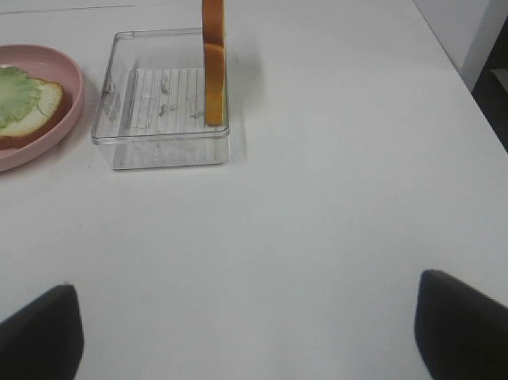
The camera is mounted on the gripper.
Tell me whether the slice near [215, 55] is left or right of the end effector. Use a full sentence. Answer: To grasp the slice near [215, 55], the jaws have to slide left.
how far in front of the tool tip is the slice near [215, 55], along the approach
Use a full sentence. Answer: In the pointing direction, the distance still to close between the jaws and the slice near [215, 55] is 34.4 centimeters.
